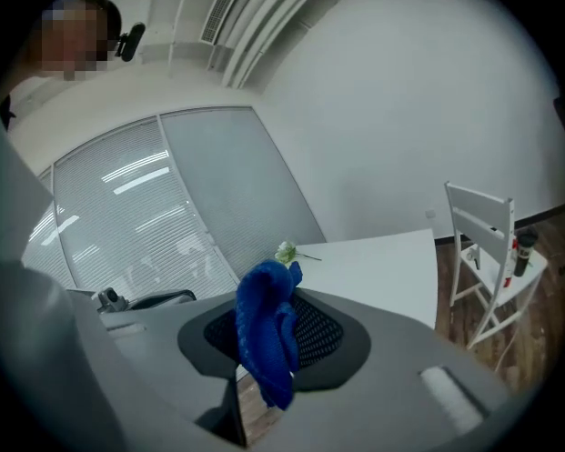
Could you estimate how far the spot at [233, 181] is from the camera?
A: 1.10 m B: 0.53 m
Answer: A
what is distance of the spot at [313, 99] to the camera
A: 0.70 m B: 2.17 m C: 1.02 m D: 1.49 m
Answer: C
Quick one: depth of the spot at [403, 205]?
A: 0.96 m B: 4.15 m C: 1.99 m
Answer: A
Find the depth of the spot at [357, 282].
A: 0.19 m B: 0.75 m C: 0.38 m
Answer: C
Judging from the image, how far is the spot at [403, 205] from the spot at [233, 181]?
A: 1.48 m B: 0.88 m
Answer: A
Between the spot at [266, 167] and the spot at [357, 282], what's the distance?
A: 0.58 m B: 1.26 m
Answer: B
